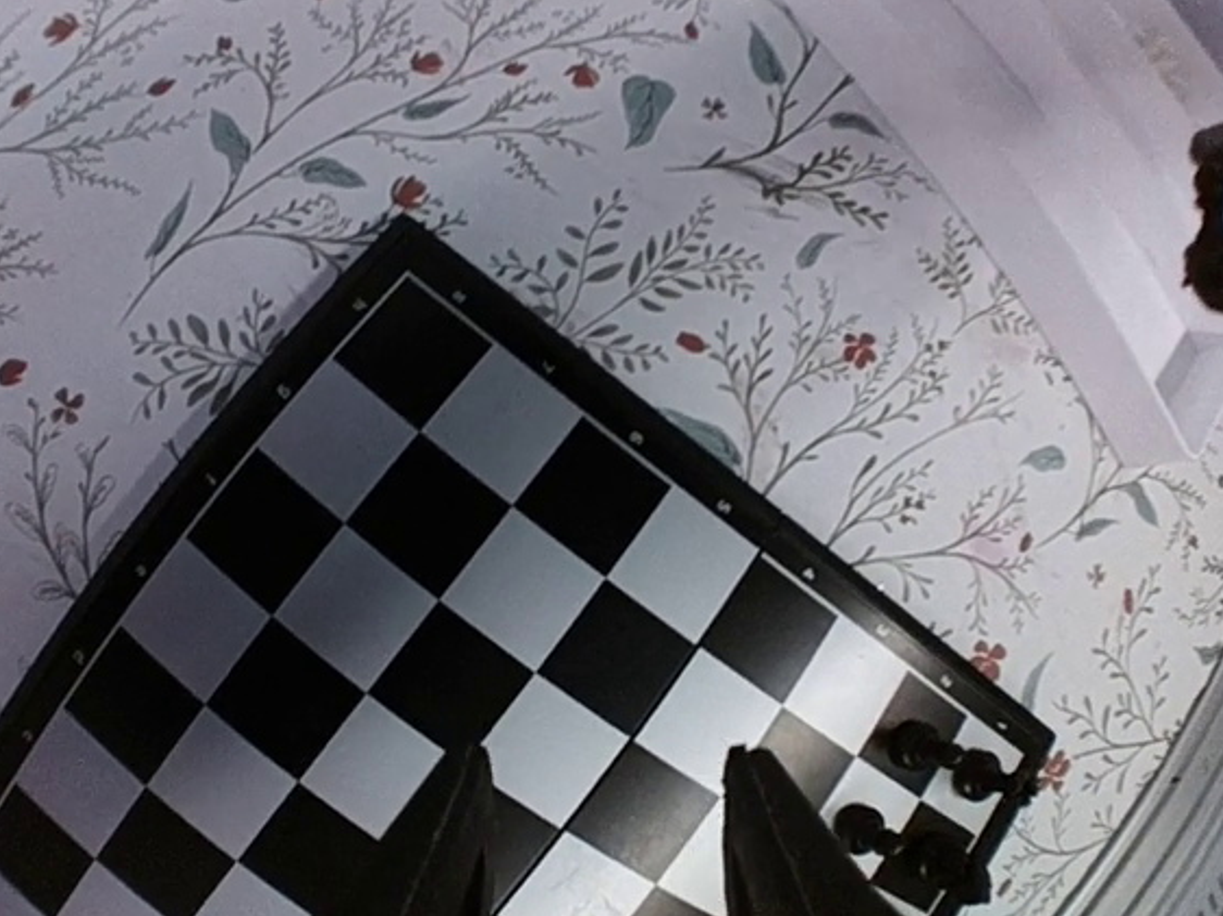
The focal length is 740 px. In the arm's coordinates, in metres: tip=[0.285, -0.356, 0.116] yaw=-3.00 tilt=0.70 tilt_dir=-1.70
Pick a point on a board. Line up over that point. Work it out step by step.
Board: at (436, 540)
Going straight down, the gripper lands at: (532, 684)
Gap right in the picture ≈ -0.026 m
Gap up in the picture ≈ 0.038 m
Picture right, in the arm's axes = (cos(yaw), sin(yaw)) = (cos(-3.00), sin(-3.00)) = (-0.990, -0.141)
Picture up, in the arm's axes = (-sin(yaw), cos(yaw)) = (0.141, -0.990)
Move = gap right · picture right + gap up · picture up = -0.026 · (-0.990, -0.141) + 0.038 · (0.141, -0.990) = (0.031, -0.034) m
New position = tip + move = (0.285, -0.356) + (0.031, -0.034) = (0.316, -0.390) m
Length of the move = √(0.031² + (-0.034)²) = 0.046 m
Lined up before moving (within 0.02 m)? 0.046 ≥ 0.02, so no
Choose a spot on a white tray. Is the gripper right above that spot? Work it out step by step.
White tray: at (1002, 72)
Going straight down, the gripper lands at: (532, 684)
Gap right in the picture ≈ 0.218 m
Gap up in the picture ≈ 0.252 m
Picture right, in the arm's axes = (cos(yaw), sin(yaw)) = (cos(-3.00), sin(-3.00)) = (-0.990, -0.141)
Picture up, in the arm's axes = (-sin(yaw), cos(yaw)) = (0.141, -0.990)
Move = gap right · picture right + gap up · picture up = 0.218 · (-0.990, -0.141) + 0.252 · (0.141, -0.990) = (-0.180, -0.280) m
New position = tip + move = (0.285, -0.356) + (-0.180, -0.280) = (0.105, -0.636) m
Length of the move = √((-0.180)² + (-0.280)²) = 0.333 m
Lined up (within 0.02 m)? 0.333 ≥ 0.02, so no
